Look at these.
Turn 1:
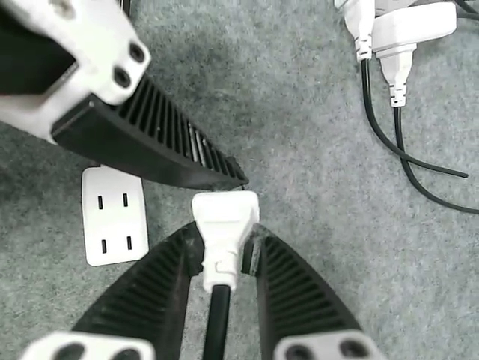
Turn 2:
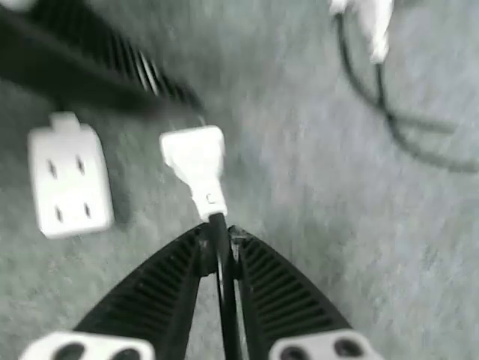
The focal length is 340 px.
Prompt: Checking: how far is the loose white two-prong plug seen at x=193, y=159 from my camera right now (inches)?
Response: About 5.3 inches.

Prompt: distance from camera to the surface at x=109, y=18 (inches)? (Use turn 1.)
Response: Roughly 3.1 inches.

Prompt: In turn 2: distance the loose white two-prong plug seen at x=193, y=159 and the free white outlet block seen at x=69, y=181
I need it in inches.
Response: About 2.8 inches apart.

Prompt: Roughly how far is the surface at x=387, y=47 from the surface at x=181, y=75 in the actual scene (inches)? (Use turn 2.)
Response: approx 5.6 inches

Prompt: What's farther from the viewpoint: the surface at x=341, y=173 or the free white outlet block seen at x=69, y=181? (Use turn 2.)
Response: The surface at x=341, y=173 is further.

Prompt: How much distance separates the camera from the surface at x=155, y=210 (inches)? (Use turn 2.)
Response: About 7.7 inches from the camera.

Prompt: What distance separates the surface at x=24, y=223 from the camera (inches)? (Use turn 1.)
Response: Around 7.4 inches.

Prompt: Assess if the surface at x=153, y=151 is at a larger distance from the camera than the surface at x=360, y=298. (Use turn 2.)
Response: nope

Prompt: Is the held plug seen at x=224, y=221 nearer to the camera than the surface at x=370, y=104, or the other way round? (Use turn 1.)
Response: It's the held plug seen at x=224, y=221.

